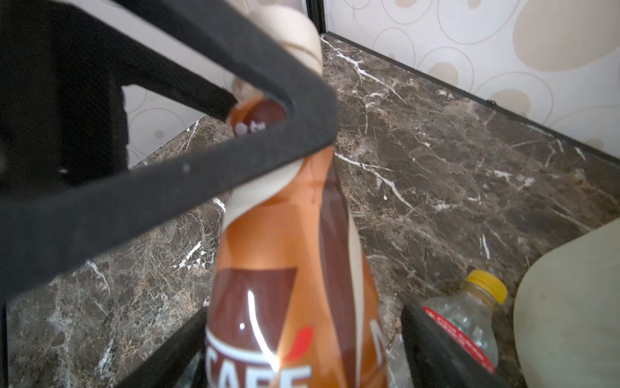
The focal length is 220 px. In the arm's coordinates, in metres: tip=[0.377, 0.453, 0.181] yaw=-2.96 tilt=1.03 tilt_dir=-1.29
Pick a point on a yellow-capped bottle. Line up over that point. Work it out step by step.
Yellow-capped bottle: at (470, 316)
Going straight down, the gripper lands at: (307, 316)
Error right in the picture ≈ 0.117 m
Error up in the picture ≈ 0.005 m
Picture right, in the arm's axes = (cos(yaw), sin(yaw)) = (cos(-2.96), sin(-2.96)) = (-0.984, -0.181)
Picture up, in the arm's axes = (-sin(yaw), cos(yaw)) = (0.181, -0.984)
Move = error right · picture right + error up · picture up = 0.117 · (-0.984, -0.181) + 0.005 · (0.181, -0.984) = (-0.114, -0.026) m
New position = tip + move = (0.377, 0.453) + (-0.114, -0.026) = (0.263, 0.427) m
Distance to move = √((-0.114)² + (-0.026)²) = 0.117 m
Lined up before the move (within 0.02 m)? 0.117 ≥ 0.02, so no
